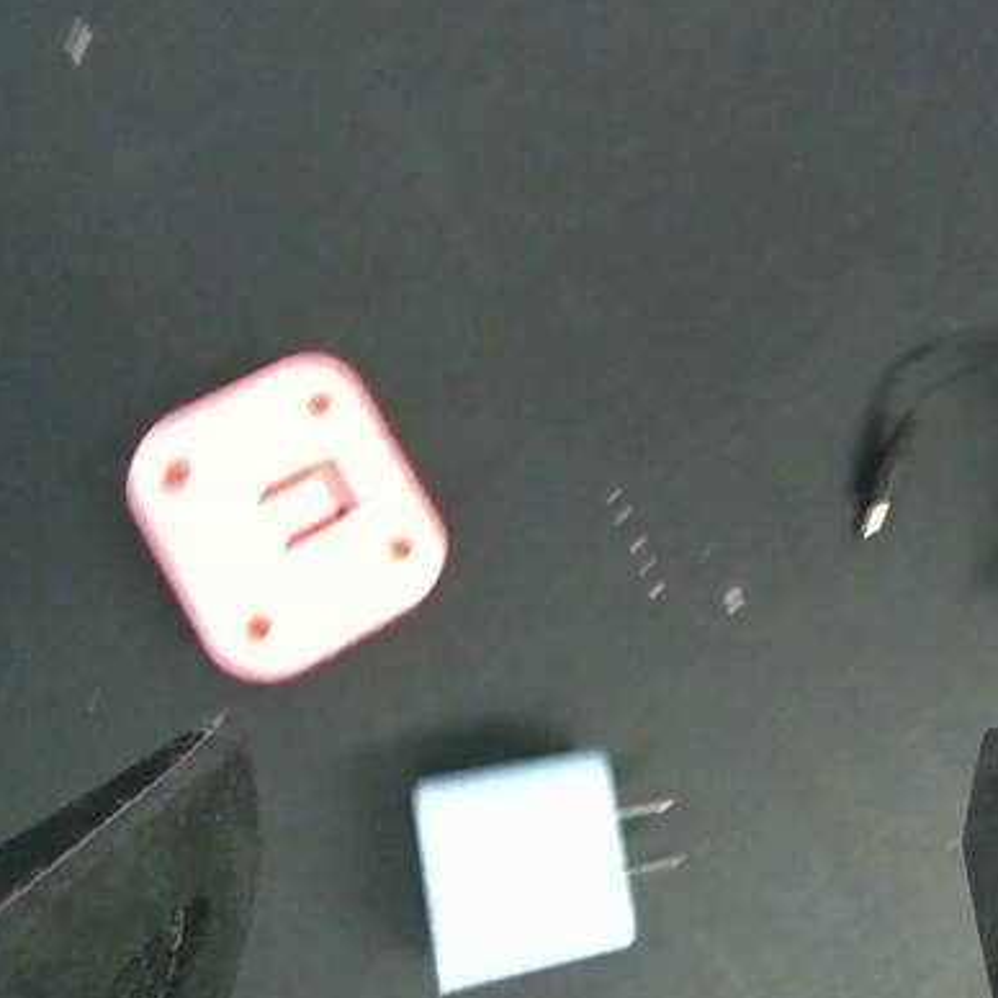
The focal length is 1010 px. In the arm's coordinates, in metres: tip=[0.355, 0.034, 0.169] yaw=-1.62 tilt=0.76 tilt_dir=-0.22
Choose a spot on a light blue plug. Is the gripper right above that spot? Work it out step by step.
Light blue plug: pixel (528, 868)
Spot straight below the gripper: (524, 773)
Error right in the picture ≈ 0.002 m
Error up in the picture ≈ -0.019 m
Picture right, in the arm's axes = (cos(yaw), sin(yaw)) = (cos(-1.62), sin(-1.62)) = (-0.049, -0.999)
Picture up, in the arm's axes = (-sin(yaw), cos(yaw)) = (0.999, -0.049)
Move = error right × picture right + error up × picture up = 0.002 × (-0.049, -0.999) + (-0.019) × (0.999, -0.049) = (-0.019, -0.001) m
New position = tip + move = (0.355, 0.034) + (-0.019, -0.001) = (0.336, 0.033) m
Distance to move = √((-0.019)² + (-0.001)²) = 0.019 m
Lined up (within 0.02 m)? 0.019 < 0.02, so yes
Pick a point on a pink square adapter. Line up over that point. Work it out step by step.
Pink square adapter: pixel (289, 510)
Spot straight below the gripper: (524, 773)
Error right in the picture ≈ -0.056 m
Error up in the picture ≈ 0.057 m
Picture right, in the arm's axes = (cos(yaw), sin(yaw)) = (cos(-1.62), sin(-1.62)) = (-0.049, -0.999)
Picture up, in the arm's axes = (-sin(yaw), cos(yaw)) = (0.999, -0.049)
Move = error right × picture right + error up × picture up = -0.056 × (-0.049, -0.999) + 0.057 × (0.999, -0.049) = (0.060, 0.053) m
New position = tip + move = (0.355, 0.034) + (0.060, 0.053) = (0.415, 0.087) m
Distance to move = √(0.060² + 0.053²) = 0.080 m
Lined up already (within 0.02 m)? 0.080 ≥ 0.02, so no
